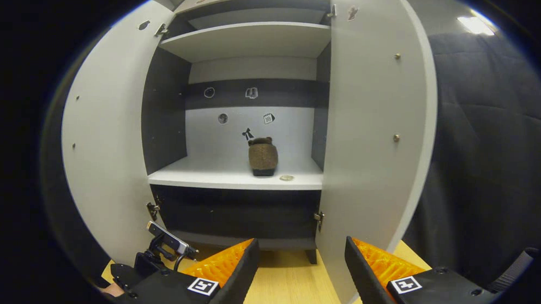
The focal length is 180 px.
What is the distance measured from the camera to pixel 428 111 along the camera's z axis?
0.09m

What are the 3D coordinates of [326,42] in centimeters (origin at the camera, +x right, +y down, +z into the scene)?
(14.6, -38.6, 41.0)

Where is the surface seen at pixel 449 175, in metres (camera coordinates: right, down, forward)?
(0.833, 0.095, 0.483)

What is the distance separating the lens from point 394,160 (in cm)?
13.4

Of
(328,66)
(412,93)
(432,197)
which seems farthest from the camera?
(432,197)

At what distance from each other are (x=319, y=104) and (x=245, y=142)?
311 mm

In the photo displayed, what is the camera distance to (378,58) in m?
0.15

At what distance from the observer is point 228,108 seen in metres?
0.63

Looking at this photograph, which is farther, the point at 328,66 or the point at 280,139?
the point at 280,139

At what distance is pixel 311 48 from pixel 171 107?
0.52 m

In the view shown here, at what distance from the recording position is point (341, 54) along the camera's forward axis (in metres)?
0.26

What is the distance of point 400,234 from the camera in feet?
0.37

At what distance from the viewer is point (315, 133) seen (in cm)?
58.5

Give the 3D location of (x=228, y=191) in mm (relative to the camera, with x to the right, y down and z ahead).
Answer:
(-166, 167, 639)

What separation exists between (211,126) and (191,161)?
167mm

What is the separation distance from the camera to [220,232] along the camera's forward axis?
0.45m

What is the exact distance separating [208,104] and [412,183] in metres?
0.68

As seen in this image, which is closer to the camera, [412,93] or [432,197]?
[412,93]

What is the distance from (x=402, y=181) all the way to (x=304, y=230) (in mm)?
415

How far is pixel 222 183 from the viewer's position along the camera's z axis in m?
0.39

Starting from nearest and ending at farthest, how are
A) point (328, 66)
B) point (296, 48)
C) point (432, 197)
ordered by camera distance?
point (328, 66)
point (296, 48)
point (432, 197)

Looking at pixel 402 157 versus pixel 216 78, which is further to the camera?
pixel 216 78

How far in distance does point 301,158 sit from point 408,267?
591mm
